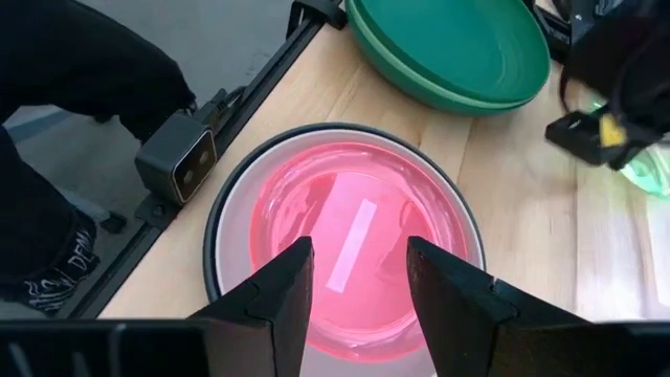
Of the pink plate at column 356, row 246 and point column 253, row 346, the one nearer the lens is point column 253, row 346.
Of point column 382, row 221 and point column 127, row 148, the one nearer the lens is point column 382, row 221.
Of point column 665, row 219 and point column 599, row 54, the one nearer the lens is point column 599, row 54.
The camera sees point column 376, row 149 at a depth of 27.2 cm.
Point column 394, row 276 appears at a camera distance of 25.0 cm.
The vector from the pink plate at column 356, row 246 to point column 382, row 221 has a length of 3.0 cm.
